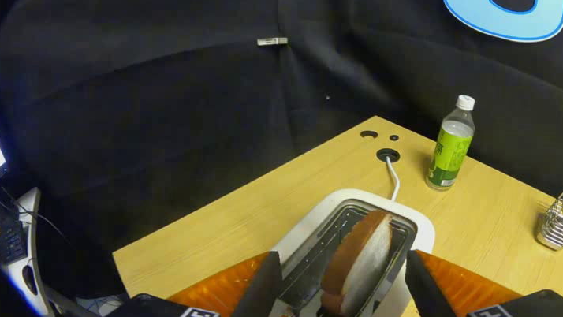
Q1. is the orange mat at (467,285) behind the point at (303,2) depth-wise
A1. no

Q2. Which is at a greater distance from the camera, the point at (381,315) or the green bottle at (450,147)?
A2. the green bottle at (450,147)

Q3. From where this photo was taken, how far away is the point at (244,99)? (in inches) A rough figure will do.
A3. about 34 inches

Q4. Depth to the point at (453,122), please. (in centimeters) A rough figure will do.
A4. about 37 centimeters

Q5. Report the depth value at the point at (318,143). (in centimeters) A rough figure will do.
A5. about 99 centimeters

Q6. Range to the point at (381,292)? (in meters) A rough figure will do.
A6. about 0.16 meters

